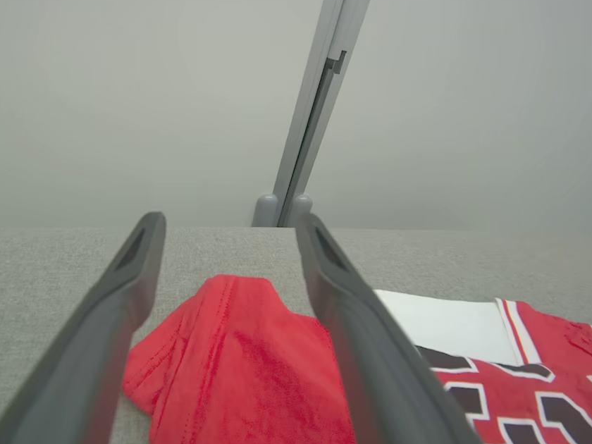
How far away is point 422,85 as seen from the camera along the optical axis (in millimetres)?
592

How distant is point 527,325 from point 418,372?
0.955ft

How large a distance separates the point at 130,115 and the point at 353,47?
34.9 cm

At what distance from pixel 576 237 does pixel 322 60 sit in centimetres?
44.4

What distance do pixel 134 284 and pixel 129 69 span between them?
0.466 metres

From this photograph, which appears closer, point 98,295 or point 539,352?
point 98,295

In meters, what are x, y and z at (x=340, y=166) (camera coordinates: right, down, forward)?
(0.078, -0.101, 0.643)

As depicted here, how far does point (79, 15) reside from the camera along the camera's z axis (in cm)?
37.8

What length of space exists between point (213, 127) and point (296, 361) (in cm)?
42.3

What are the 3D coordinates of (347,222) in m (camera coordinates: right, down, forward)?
(0.103, 0.000, 0.733)

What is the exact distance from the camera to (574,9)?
1.933 feet

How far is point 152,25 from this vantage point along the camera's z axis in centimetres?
41.2

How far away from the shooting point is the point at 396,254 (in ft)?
1.220

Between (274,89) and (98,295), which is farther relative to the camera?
(274,89)

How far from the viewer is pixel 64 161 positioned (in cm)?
47.7

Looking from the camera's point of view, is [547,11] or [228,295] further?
[547,11]

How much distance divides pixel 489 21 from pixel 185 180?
21.52 inches

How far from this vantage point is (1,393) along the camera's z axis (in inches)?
6.13

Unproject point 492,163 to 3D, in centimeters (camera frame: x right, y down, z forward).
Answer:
(39.1, -11.8, 74.7)

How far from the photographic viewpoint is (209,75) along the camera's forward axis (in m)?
0.473

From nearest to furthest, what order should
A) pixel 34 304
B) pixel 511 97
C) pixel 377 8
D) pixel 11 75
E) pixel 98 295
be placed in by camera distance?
pixel 98 295, pixel 34 304, pixel 11 75, pixel 377 8, pixel 511 97

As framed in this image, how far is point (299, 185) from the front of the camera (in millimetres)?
646

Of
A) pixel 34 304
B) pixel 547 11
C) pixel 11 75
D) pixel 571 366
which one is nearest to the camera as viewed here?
pixel 34 304
